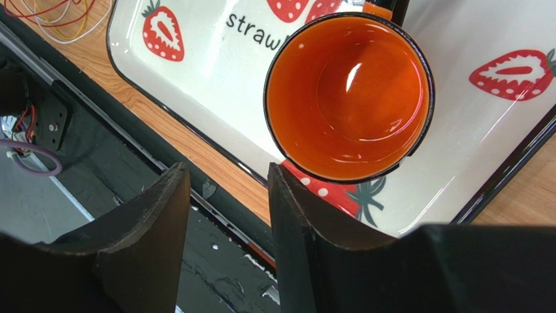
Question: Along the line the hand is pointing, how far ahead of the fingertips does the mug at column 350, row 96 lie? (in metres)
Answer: 0.100

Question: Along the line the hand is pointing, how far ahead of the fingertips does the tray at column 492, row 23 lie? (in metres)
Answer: 0.104

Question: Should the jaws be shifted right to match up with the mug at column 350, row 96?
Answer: Yes.

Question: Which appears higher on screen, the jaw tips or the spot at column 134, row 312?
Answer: The jaw tips.

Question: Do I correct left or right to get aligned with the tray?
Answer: right

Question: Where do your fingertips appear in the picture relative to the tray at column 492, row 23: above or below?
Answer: Below.

